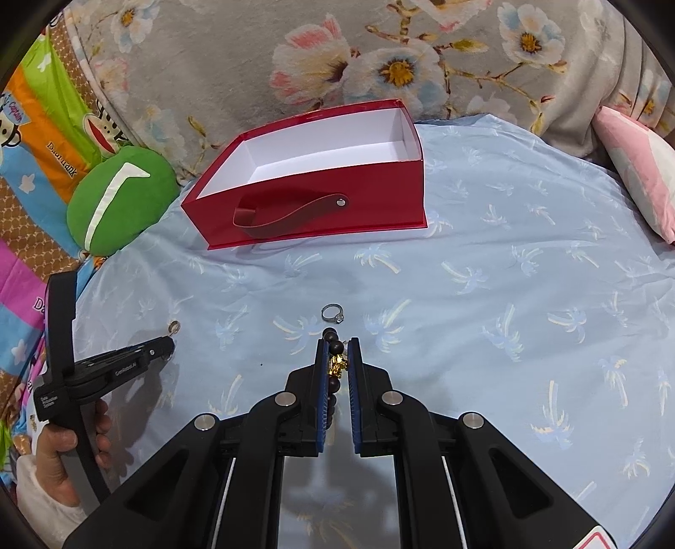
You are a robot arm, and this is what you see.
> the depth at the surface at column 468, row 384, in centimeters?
About 16.8 centimeters
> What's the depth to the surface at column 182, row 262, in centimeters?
About 36.7 centimeters
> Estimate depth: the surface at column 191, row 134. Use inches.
About 19.7 inches
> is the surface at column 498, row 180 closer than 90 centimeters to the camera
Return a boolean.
True
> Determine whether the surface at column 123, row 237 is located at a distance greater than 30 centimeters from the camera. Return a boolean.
True
